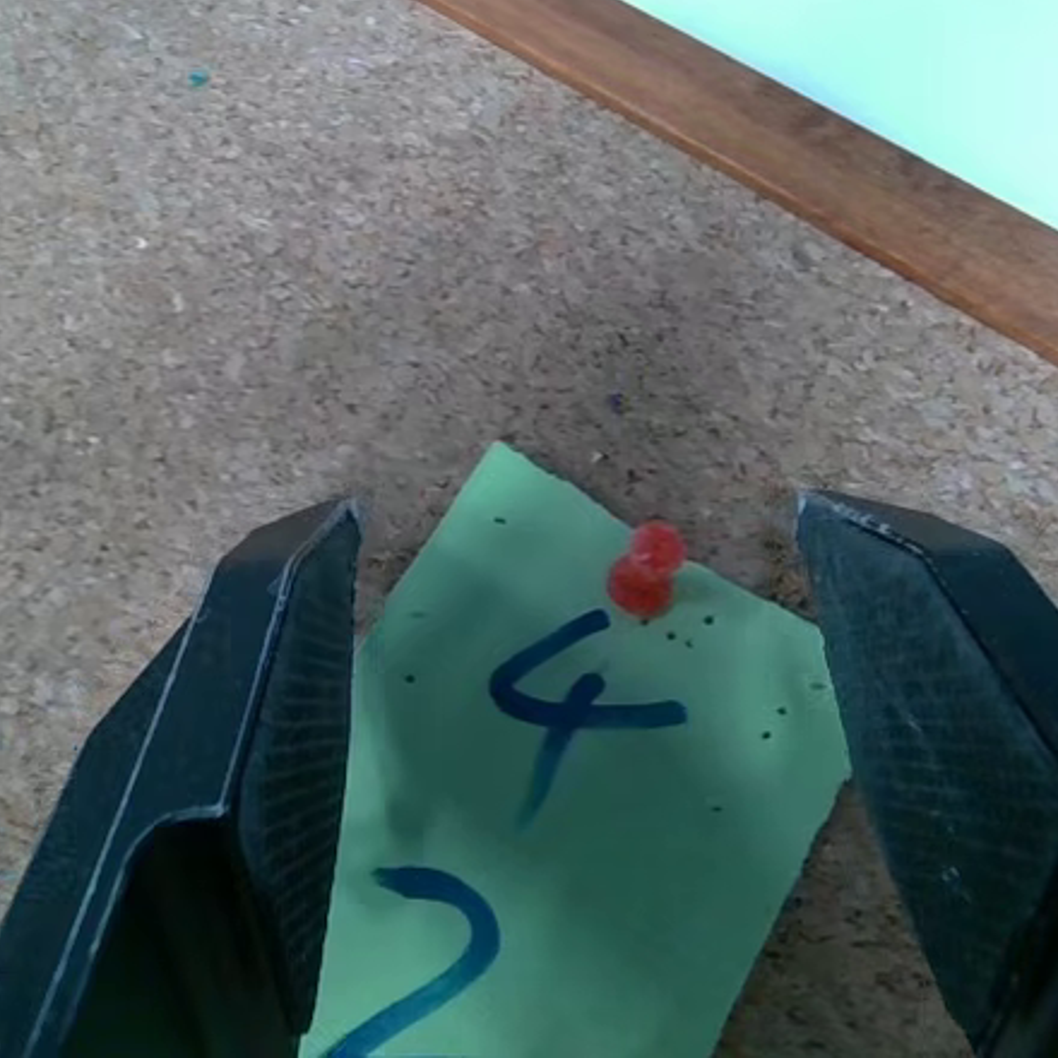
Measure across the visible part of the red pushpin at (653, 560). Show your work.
True size ≈ 1.1 cm
Edge pixels: (628, 611), (670, 527)
Size in the image = √((670 − 628)² + (611 − 527)²) = 94 px
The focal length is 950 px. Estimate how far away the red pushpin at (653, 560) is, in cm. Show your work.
Distance from the camera = focal length × true size ÷ size in the image = 950 × 1.1 ÷ 94 = 11.1 cm
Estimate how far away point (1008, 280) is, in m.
0.130
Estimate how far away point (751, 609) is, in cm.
10.9
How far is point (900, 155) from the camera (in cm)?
14.0
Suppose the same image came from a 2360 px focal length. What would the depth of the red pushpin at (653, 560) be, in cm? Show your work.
Distance from the camera = focal length × true size ÷ size in the image = 2360 × 1.1 ÷ 94 = 27.6 cm
